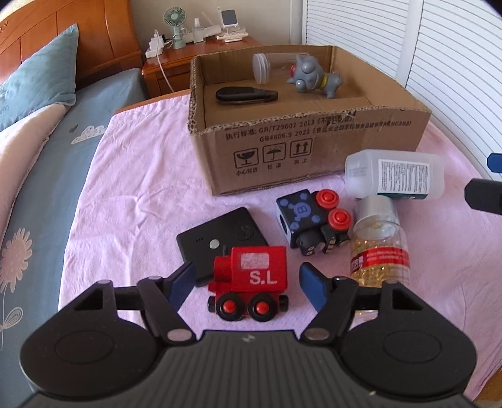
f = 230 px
how far is the red toy train at (248, 285) from the white bottle at (391, 173) in real life 13.7 cm
how wide the red toy train is? 4.8 cm
Please identify which of the white bottle at (391, 173) and the pink cloth is nearest the camera. the white bottle
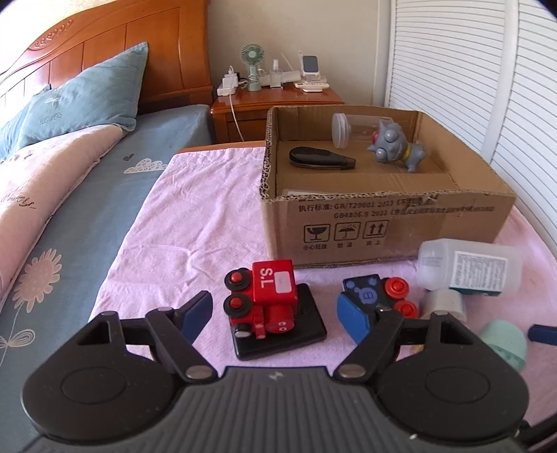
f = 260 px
how far is the wooden nightstand at (252, 106) from the red toy train at (261, 304) in real life 80.6 cm
Please identify which of the red toy train and the grey toy animal is nearest the camera. the red toy train
